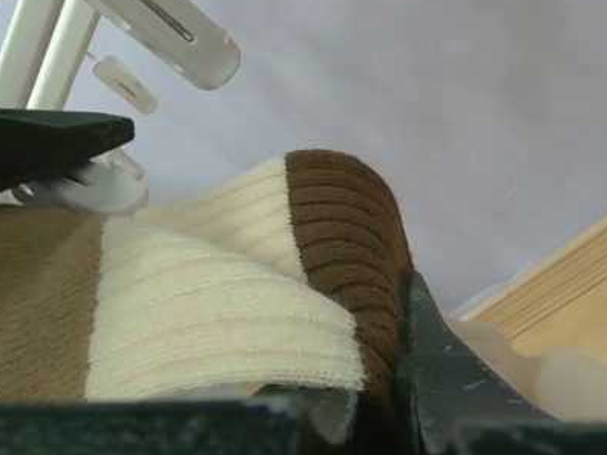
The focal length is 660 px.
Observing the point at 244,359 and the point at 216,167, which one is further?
the point at 216,167

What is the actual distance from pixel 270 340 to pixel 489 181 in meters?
0.582

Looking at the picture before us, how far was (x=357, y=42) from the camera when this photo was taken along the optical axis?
587 mm

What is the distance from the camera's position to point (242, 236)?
0.127m

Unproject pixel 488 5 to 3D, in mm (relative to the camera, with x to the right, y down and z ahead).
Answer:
(154, -186, 531)

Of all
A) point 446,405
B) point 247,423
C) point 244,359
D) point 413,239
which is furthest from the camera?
point 413,239

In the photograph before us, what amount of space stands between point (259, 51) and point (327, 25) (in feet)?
0.237

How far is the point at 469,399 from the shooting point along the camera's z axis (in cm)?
7.6

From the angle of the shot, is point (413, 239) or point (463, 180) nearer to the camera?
point (463, 180)

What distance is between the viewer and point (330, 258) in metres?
0.121

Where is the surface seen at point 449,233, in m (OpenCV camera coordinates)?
(0.158, 0.007, 0.703)

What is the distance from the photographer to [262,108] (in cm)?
66.1

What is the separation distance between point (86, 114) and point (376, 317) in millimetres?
107

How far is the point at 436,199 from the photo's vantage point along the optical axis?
26.72 inches

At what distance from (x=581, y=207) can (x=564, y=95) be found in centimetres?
12.8

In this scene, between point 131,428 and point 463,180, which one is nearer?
point 131,428

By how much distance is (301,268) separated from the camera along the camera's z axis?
0.390 feet

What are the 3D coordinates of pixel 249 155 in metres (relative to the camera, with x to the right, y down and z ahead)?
(-0.055, -0.076, 0.705)

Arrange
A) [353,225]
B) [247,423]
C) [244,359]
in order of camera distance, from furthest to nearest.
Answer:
1. [353,225]
2. [244,359]
3. [247,423]

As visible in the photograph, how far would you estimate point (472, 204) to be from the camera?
66.9 cm

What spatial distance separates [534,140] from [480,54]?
101mm

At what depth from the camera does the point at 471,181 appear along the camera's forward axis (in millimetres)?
650

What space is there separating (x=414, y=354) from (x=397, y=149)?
0.572 meters
